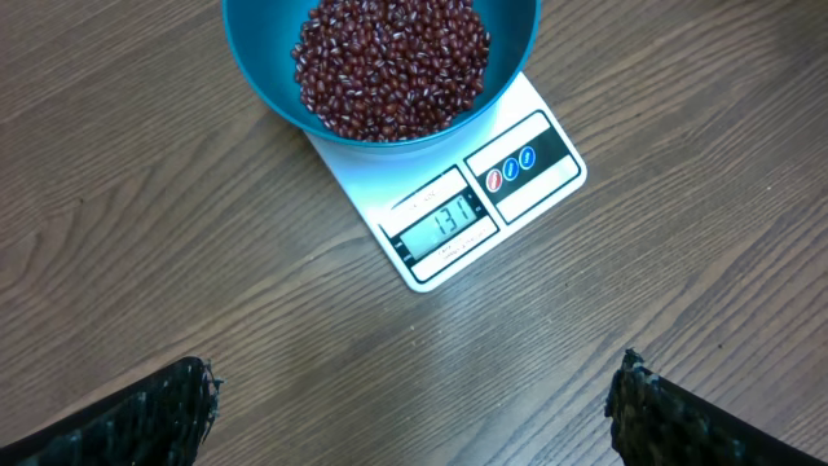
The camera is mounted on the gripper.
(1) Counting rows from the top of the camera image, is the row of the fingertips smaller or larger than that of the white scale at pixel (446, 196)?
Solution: The row number is larger for the fingertips.
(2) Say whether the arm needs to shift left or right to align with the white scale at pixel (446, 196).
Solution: Hmm, right.
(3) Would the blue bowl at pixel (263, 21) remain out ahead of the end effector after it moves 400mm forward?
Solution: no
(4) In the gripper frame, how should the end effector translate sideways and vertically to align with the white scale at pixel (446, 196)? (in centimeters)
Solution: The gripper should go 2.2cm to the right and 3.2cm down.
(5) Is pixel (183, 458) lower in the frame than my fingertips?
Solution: Yes.
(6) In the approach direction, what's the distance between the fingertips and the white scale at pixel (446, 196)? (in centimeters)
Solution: Looks like 20.1cm.
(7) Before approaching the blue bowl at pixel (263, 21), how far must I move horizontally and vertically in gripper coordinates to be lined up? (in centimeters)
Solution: The alignment correction needed for the blue bowl at pixel (263, 21) in the end effector's frame is 9.1cm to the left and 7.7cm up.
